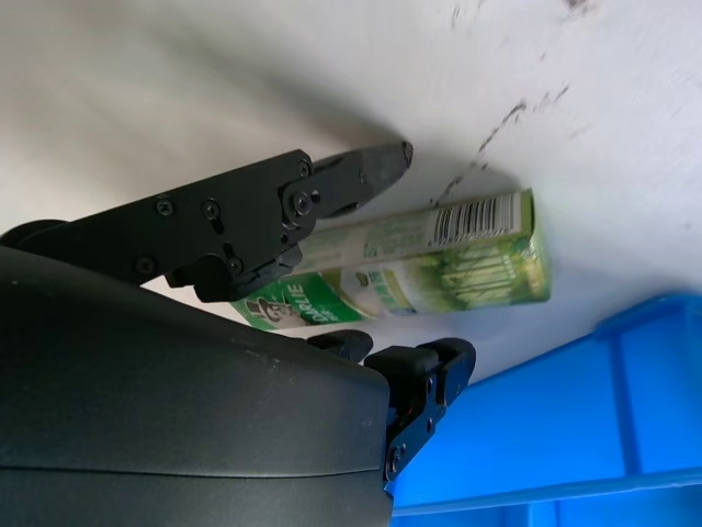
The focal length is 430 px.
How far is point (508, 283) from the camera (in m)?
0.147
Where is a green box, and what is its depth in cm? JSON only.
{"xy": [468, 255], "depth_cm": 14.5}
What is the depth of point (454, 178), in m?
0.153
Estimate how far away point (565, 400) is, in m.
0.193
